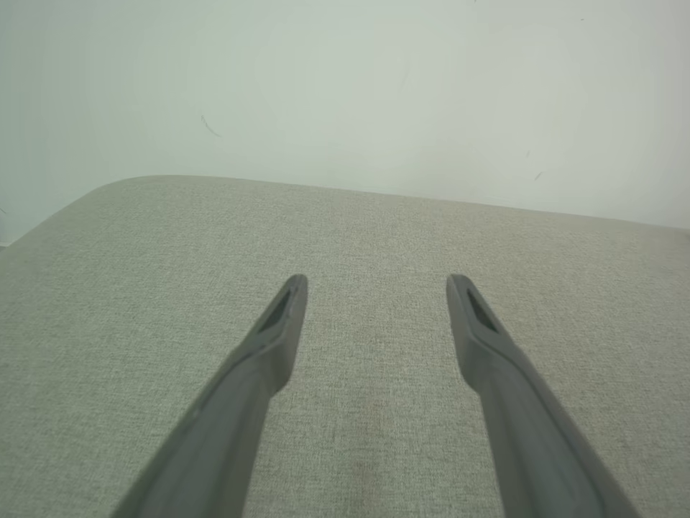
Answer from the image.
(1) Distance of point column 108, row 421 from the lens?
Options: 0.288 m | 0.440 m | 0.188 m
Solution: 0.188 m
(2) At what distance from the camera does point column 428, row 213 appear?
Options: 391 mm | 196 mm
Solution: 391 mm
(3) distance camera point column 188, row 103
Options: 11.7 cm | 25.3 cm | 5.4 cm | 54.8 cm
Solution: 54.8 cm
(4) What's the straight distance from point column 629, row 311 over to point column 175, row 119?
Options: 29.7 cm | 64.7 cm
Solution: 64.7 cm
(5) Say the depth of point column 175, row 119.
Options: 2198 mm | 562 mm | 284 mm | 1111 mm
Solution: 562 mm
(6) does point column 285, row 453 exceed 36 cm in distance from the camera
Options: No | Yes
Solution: No
